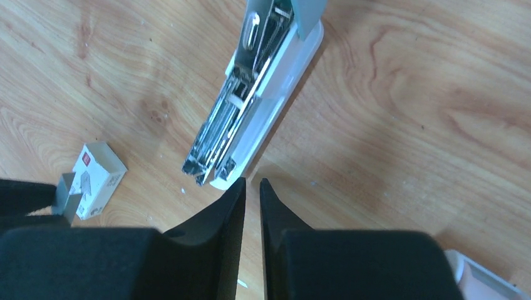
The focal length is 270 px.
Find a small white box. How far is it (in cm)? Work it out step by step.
Location: (100, 169)
Opposite edges: (73, 168), (113, 192)
Size in the image = √((113 − 73)² + (192 − 168)²) = 47 px
True size ≈ 3.3 cm
Depth = focal length × true size ÷ size in the image = 270 × 3.3 ÷ 47 = 19.0 cm
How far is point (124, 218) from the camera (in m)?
0.209
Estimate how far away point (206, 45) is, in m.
0.158
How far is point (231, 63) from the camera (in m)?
0.121
